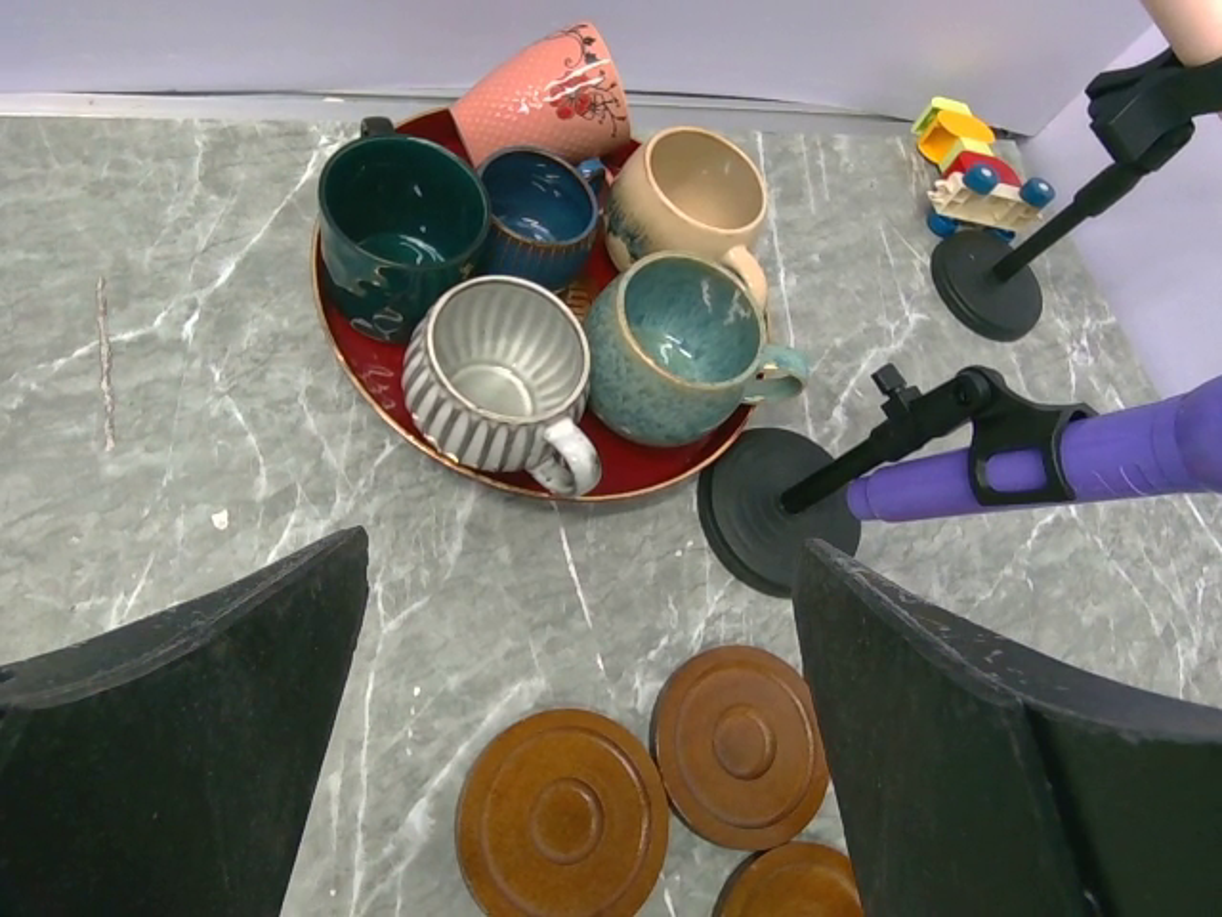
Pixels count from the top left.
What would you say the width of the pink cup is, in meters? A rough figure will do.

0.07m

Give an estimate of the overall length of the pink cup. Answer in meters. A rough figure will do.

0.11m

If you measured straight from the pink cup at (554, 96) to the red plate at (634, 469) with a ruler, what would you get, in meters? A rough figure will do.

0.24m

